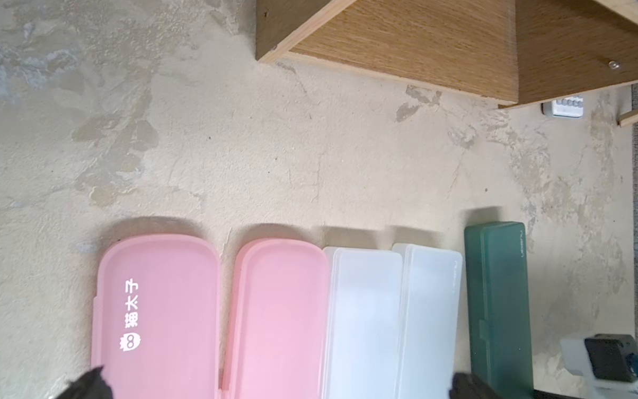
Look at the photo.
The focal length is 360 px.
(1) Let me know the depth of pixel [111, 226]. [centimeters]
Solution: 21.1
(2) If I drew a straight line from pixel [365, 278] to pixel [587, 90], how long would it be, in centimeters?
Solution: 27.0
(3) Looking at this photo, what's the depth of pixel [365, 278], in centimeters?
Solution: 31.8
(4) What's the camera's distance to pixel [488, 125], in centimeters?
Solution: 42.5
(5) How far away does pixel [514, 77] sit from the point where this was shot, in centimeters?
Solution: 41.0
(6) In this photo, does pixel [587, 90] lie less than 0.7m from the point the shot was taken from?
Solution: Yes.
